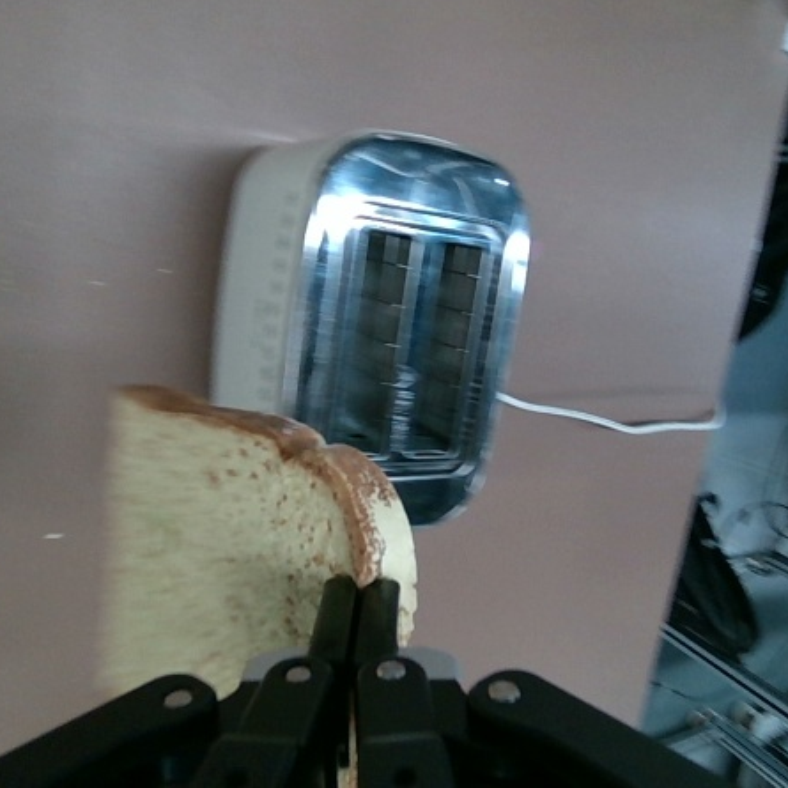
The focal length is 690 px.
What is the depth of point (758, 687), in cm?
150.1
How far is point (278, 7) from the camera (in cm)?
50.7
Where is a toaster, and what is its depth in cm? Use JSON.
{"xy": [376, 264], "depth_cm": 40.9}
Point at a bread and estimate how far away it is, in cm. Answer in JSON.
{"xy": [234, 512], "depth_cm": 18.6}
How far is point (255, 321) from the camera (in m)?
0.441
